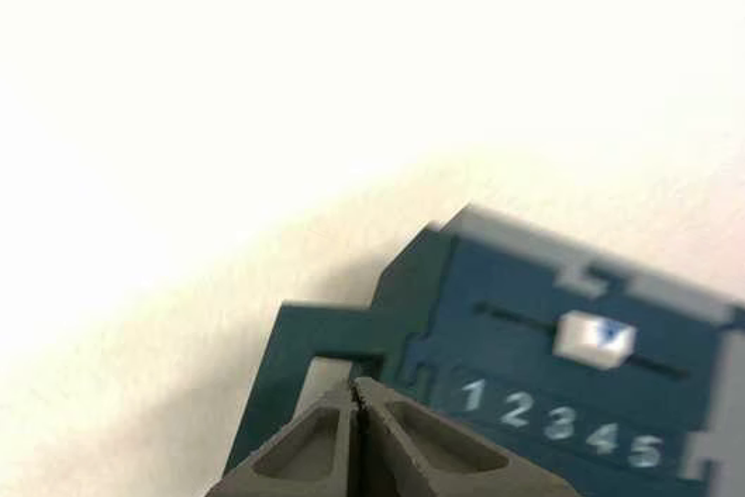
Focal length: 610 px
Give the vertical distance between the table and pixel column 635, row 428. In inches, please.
3.5
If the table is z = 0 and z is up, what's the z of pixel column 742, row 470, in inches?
3.4
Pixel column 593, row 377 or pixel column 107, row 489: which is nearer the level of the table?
pixel column 107, row 489
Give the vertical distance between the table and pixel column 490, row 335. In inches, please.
3.5
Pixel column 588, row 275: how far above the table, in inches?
3.4
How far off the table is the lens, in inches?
10.9
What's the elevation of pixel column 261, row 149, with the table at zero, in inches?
0.0
